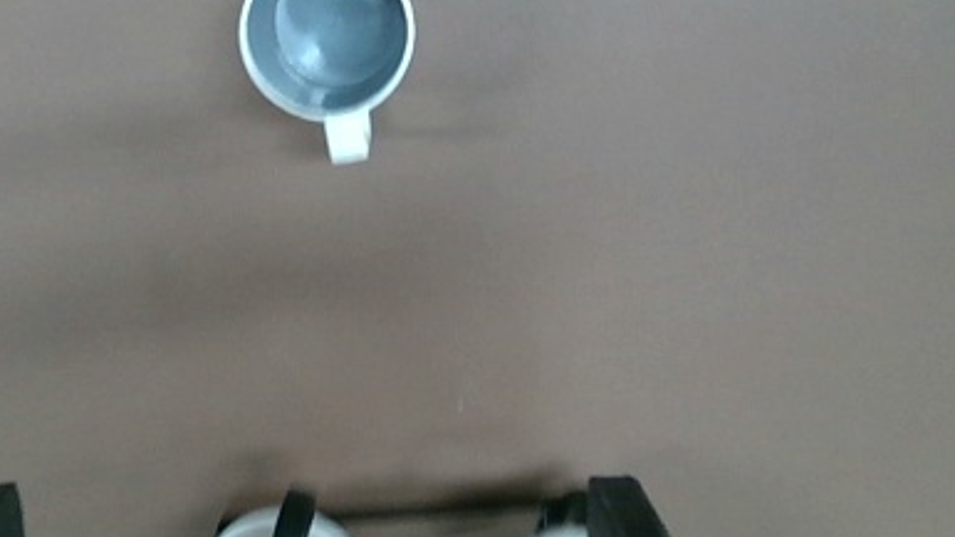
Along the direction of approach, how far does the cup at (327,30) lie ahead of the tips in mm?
About 390 millimeters
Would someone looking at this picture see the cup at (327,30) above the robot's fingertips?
Yes
